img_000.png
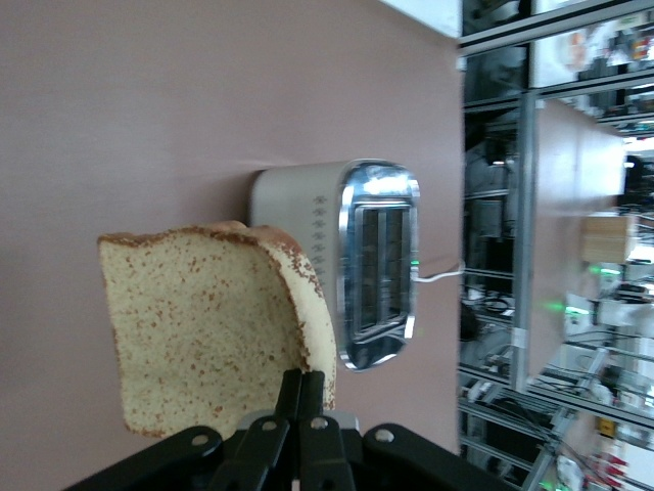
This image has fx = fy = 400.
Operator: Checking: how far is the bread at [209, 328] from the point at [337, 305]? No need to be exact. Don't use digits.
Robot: Ten inches
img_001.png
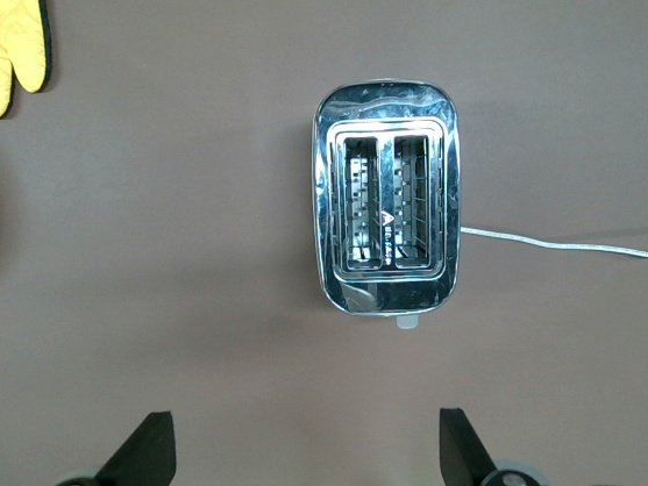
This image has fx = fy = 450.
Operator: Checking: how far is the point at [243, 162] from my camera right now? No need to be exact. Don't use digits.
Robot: Twenty-six inches
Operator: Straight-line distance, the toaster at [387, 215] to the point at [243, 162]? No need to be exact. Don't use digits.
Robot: Ten inches
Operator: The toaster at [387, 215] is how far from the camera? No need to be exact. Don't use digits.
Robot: Nineteen inches
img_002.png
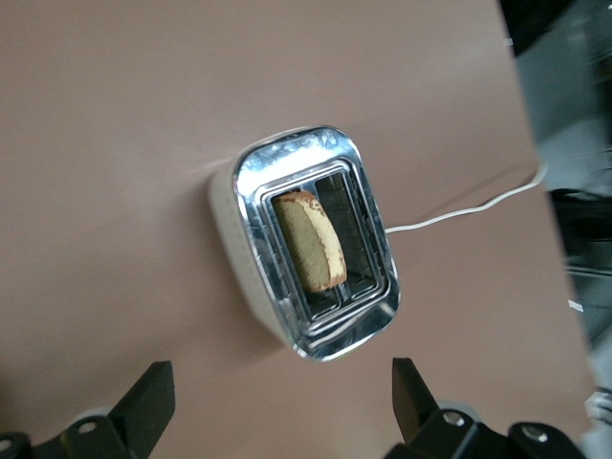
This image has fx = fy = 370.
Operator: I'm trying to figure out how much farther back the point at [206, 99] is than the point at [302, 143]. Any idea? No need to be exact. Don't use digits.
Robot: Five inches
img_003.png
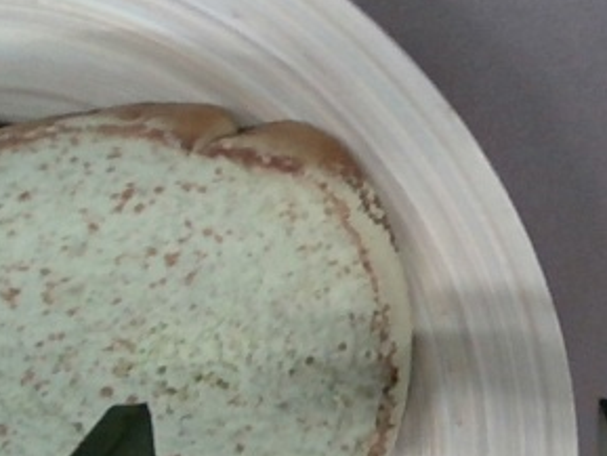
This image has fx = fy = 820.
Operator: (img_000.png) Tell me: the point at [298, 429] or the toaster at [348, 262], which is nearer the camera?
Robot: The point at [298, 429]
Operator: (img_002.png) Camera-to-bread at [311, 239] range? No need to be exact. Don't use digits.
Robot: Fourteen inches
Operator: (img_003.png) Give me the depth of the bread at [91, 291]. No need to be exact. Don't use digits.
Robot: Eight inches
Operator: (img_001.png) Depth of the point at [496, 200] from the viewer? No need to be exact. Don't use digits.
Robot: Twenty-five inches
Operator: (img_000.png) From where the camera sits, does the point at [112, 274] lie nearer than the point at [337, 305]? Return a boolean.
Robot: True
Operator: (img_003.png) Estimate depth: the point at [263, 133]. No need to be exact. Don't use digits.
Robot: Eight inches
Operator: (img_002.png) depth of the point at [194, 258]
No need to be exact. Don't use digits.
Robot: Twenty inches
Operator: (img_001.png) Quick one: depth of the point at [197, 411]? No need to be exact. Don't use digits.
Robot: Twenty-eight inches
